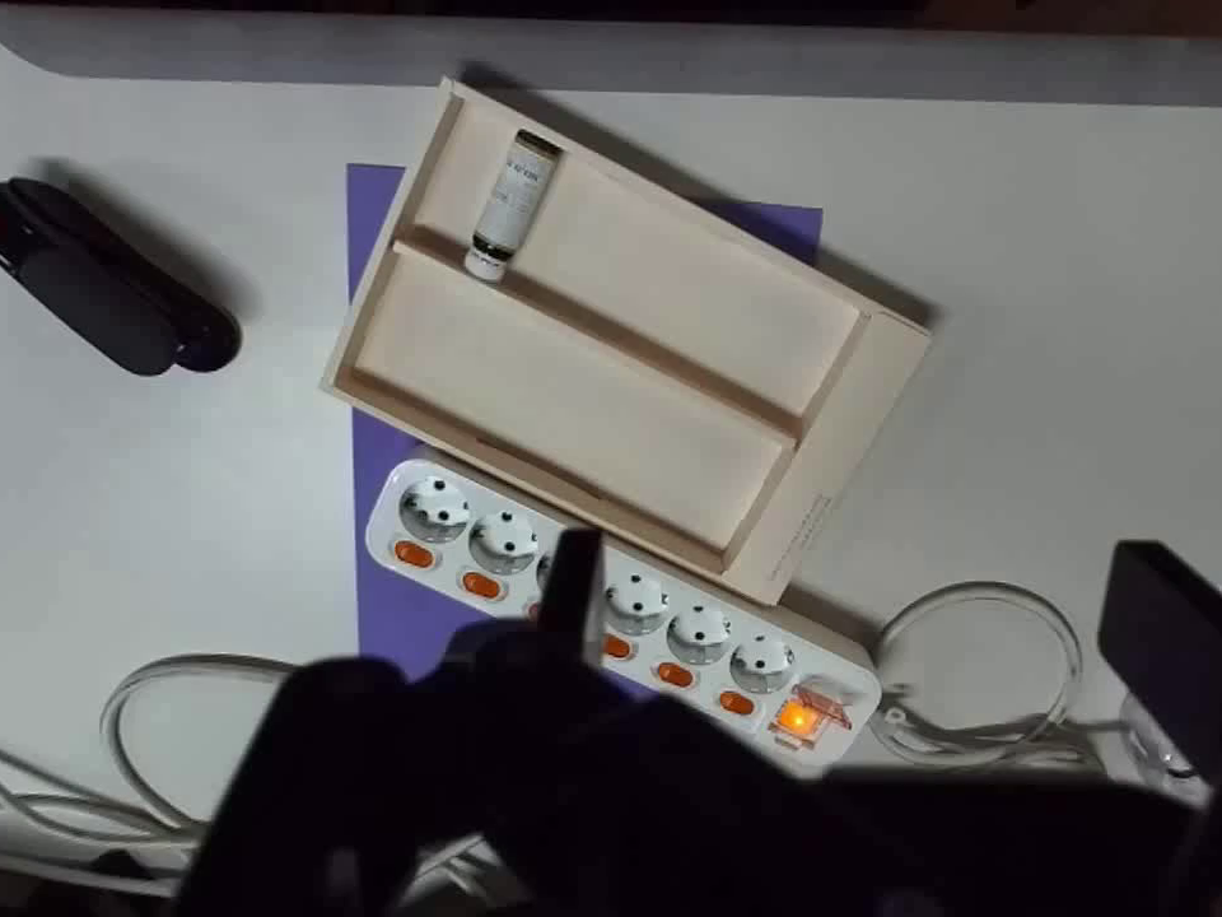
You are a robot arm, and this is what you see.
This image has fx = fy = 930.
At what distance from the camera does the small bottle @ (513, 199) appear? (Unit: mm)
approximately 481 mm
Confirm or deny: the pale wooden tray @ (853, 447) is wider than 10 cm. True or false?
true
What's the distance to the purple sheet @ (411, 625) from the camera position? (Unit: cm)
approximately 58.7 cm
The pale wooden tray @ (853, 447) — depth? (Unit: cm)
approximately 52.9 cm
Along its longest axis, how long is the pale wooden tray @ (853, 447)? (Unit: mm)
approximately 288 mm
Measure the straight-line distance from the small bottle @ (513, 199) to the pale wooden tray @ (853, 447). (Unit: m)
approximately 0.229 m
